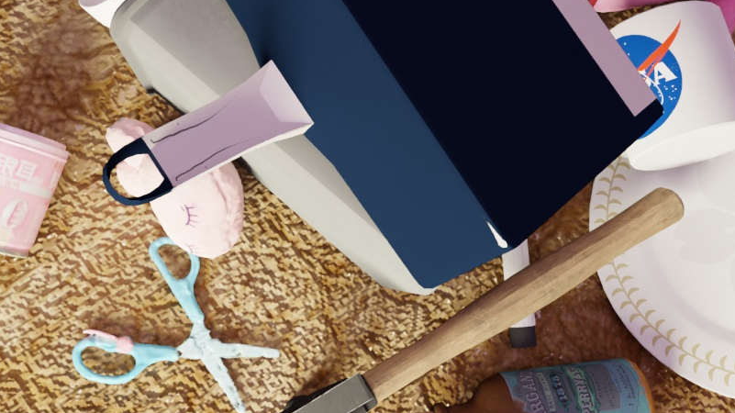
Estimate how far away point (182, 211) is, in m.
0.528
